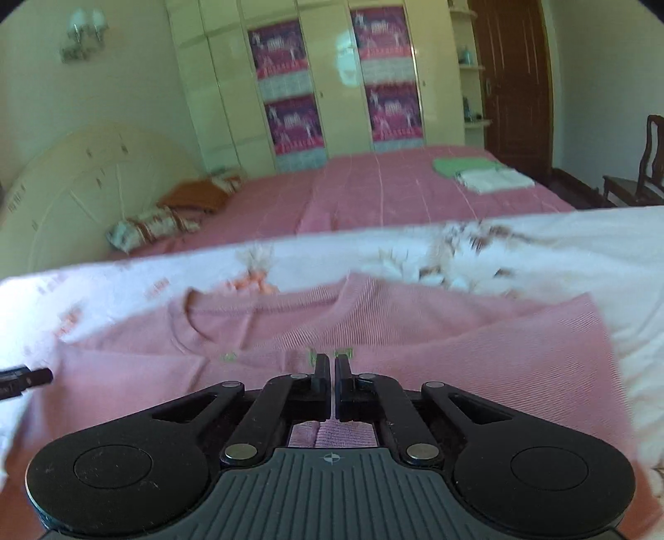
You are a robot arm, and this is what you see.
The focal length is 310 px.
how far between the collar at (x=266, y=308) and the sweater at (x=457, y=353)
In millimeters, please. roughly 161 millimeters
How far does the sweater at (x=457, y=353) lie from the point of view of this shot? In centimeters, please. I'd estimate 18.2 centimeters.
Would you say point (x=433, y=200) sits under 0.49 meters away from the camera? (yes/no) No.
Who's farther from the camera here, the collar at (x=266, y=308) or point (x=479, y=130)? That's point (x=479, y=130).
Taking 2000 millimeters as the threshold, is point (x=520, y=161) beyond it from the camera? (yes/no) Yes.
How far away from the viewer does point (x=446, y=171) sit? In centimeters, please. Point (x=446, y=171) sits about 121.1 centimeters away.
